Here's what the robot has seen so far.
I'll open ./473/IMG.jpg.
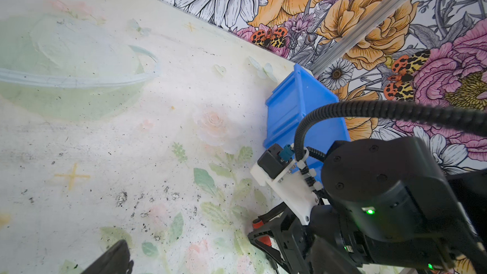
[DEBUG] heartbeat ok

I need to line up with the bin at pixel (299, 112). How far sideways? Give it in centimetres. 15.0 to the right
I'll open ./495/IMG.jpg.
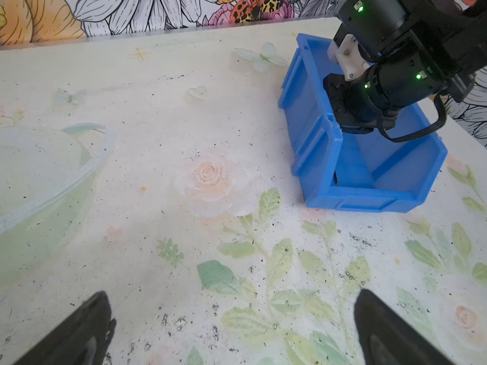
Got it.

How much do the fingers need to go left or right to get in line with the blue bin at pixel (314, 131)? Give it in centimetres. 10.3 to the right
